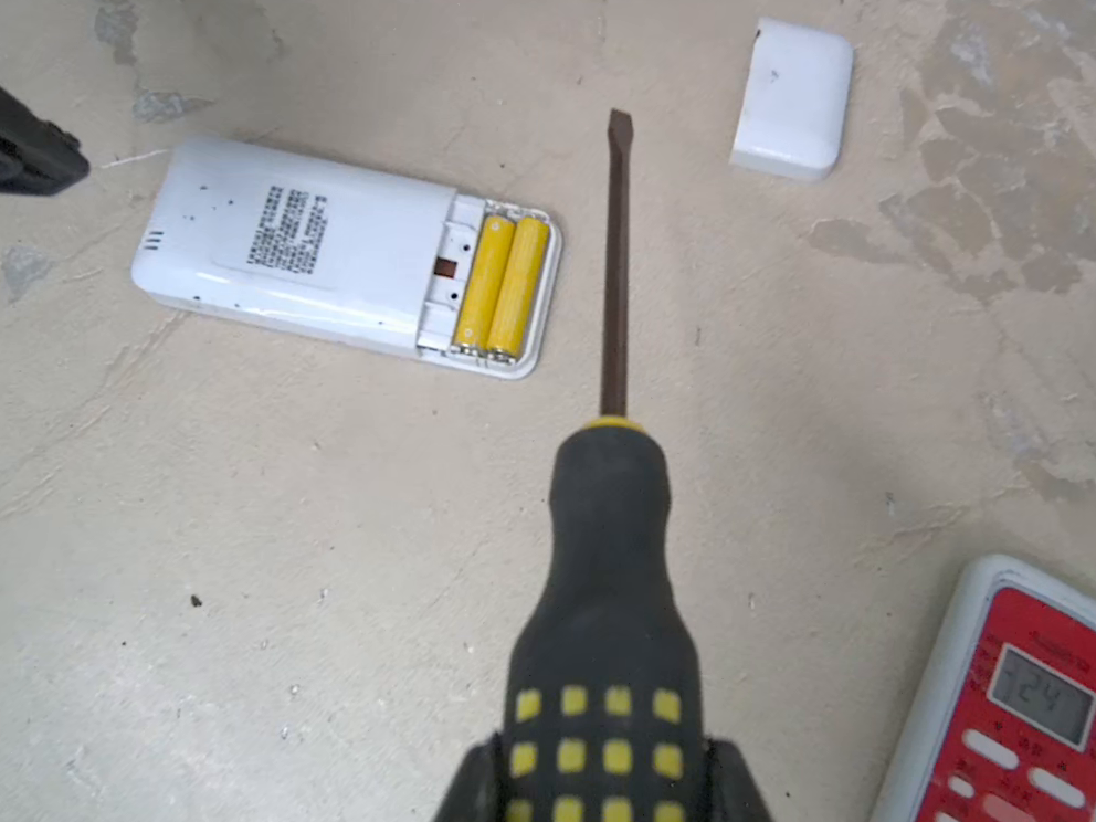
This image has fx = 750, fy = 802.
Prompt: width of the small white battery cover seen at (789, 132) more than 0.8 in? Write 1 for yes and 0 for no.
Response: 1

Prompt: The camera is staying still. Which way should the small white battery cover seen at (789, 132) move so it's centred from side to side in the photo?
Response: left

